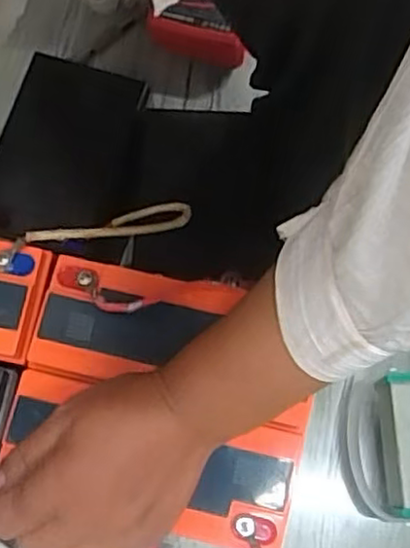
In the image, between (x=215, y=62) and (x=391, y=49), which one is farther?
(x=215, y=62)

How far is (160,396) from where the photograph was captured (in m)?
0.337

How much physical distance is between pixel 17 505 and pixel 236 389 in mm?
125

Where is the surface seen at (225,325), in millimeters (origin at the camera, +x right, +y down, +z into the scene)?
(11, 27, 330)

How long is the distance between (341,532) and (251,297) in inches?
12.48

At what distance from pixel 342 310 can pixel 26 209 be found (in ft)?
1.061

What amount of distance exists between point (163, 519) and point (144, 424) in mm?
60

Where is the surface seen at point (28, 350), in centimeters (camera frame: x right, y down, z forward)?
(-11.4, 5.1, 42.5)

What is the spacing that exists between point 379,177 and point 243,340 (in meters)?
0.104

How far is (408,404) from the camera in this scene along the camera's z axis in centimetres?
50.9

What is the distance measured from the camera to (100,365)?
0.414 meters

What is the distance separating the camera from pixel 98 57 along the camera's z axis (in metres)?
0.683

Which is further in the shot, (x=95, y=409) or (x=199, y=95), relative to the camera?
(x=199, y=95)

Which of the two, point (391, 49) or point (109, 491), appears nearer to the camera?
point (391, 49)

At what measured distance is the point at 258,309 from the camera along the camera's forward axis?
12.41 inches

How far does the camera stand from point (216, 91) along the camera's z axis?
67.2cm

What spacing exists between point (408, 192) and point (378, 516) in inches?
13.84

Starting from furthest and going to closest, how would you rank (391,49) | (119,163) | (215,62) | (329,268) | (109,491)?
(215,62) > (119,163) > (109,491) > (329,268) > (391,49)

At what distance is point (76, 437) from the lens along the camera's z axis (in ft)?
1.088

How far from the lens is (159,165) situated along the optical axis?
1.746 ft

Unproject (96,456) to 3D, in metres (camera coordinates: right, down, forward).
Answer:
(-0.055, 0.093, 0.325)

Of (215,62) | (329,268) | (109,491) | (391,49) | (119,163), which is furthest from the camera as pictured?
(215,62)

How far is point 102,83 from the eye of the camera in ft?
1.830
